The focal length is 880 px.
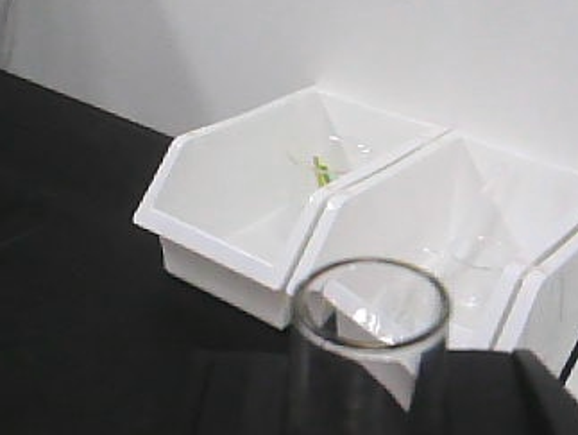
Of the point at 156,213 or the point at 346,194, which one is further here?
the point at 156,213

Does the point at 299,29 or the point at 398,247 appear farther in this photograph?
the point at 299,29

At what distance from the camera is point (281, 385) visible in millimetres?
102

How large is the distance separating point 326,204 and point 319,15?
10.12 inches

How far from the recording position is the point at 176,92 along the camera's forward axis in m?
0.981

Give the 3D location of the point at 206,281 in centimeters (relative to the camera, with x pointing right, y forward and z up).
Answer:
(-6.5, 71.4, -5.1)

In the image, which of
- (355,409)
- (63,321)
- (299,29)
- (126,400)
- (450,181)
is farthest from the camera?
(299,29)

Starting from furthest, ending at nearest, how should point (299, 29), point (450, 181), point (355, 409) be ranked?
point (299, 29) > point (450, 181) > point (355, 409)

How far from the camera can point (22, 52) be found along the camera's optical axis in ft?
3.700

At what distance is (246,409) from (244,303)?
596 mm

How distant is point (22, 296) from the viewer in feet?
2.339

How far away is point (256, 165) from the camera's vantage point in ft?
2.602

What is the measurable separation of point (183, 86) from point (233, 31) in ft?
0.350

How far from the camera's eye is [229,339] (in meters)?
0.674

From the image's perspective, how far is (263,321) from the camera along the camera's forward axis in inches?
27.07

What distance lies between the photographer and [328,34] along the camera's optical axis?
2.682 feet

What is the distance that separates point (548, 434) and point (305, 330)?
0.029 m

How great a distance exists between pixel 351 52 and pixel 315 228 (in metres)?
0.239

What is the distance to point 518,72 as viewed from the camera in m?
0.706

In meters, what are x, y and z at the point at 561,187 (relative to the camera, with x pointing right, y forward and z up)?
(0.221, 0.702, 0.025)

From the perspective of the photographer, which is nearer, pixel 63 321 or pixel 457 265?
pixel 63 321

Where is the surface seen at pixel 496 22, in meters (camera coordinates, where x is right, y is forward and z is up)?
(0.169, 0.703, 0.160)

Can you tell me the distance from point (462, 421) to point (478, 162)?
2.188 ft
